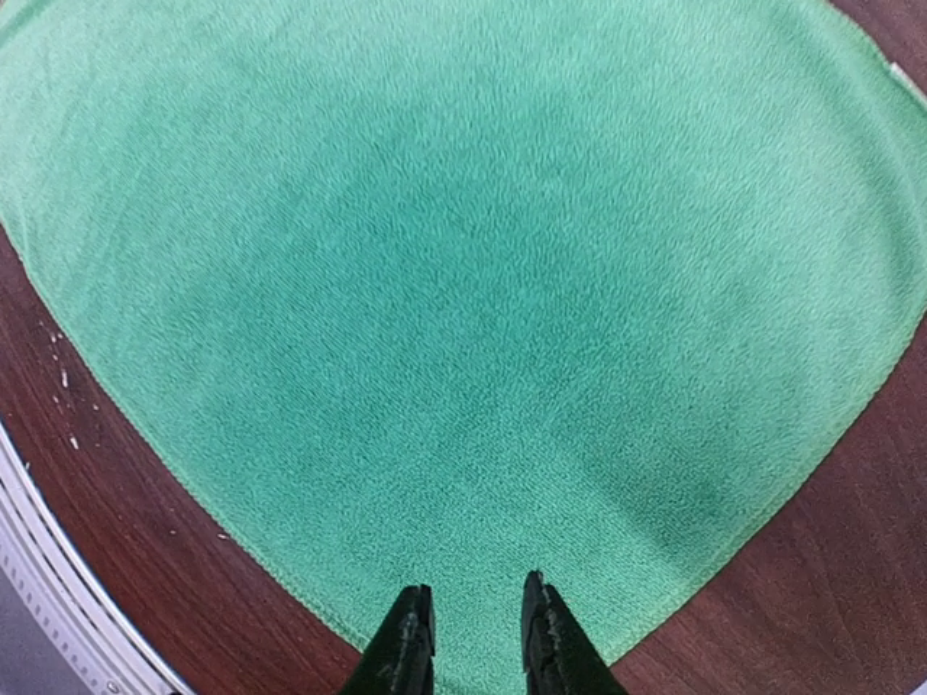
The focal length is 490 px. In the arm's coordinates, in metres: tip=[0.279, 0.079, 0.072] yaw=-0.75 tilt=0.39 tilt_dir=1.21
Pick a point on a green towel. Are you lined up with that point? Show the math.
Green towel: at (471, 293)
Where the gripper would land: (507, 502)
Error right in the image ≈ -0.010 m
Error up in the image ≈ 0.068 m
Image right, in the arm's axes = (cos(yaw), sin(yaw)) = (cos(-0.75), sin(-0.75)) = (0.732, -0.682)
Image up, in the arm's axes = (-sin(yaw), cos(yaw)) = (0.682, 0.732)
Move = error right · image right + error up · image up = -0.010 · (0.732, -0.682) + 0.068 · (0.682, 0.732) = (0.039, 0.057) m
New position = tip + move = (0.279, 0.079) + (0.039, 0.057) = (0.318, 0.136) m
Length of the move = √(0.039² + 0.057²) = 0.069 m
Lined up (within 0.02 m)? 0.069 ≥ 0.02, so no
